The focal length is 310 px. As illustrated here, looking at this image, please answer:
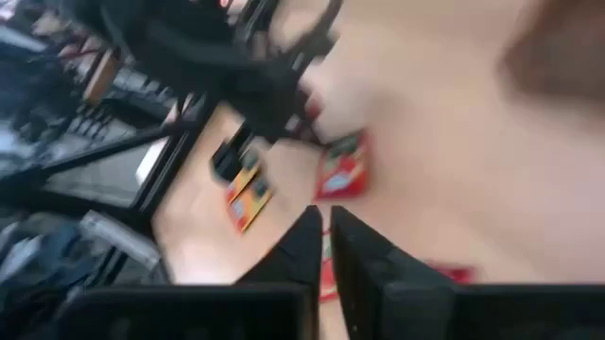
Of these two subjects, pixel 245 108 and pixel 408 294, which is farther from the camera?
pixel 245 108

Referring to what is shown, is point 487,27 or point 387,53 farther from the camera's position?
point 387,53

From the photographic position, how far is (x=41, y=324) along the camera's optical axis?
23.62 inches

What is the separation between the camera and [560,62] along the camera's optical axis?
22.3 cm

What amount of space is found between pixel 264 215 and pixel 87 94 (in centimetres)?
168.0

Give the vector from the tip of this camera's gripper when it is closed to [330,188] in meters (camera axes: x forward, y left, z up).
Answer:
(0.227, -0.021, -0.003)

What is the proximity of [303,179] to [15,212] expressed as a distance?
1.540ft

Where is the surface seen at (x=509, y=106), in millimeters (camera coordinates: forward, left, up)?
(245, -168, 50)

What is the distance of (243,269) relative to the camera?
393 mm

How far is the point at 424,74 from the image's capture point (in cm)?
30.6

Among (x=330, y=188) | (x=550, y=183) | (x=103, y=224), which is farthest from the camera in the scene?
(x=103, y=224)

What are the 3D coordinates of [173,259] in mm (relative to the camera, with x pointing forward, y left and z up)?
(517, 217, -154)

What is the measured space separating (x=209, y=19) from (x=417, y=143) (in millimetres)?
205

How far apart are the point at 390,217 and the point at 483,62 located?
161 millimetres

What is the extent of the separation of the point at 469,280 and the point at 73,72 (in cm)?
215.2

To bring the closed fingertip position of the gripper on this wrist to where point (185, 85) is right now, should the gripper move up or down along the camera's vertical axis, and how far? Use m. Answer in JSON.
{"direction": "up", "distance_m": 0.074}

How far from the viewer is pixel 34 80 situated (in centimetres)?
160.0

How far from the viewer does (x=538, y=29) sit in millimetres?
243

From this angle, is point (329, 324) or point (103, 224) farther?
point (103, 224)

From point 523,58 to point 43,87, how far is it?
2.109 meters

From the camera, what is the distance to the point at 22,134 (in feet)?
5.064

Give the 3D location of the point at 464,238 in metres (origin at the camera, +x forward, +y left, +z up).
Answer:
(0.237, -0.126, -0.054)

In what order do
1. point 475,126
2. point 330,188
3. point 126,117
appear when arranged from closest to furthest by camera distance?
point 475,126, point 330,188, point 126,117

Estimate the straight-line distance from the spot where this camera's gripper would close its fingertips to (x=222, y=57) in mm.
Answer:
149

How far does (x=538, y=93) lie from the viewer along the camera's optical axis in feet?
0.769

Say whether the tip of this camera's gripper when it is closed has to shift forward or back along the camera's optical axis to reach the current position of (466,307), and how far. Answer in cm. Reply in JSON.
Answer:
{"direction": "back", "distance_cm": 7.3}

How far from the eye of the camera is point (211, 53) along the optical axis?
20.2cm
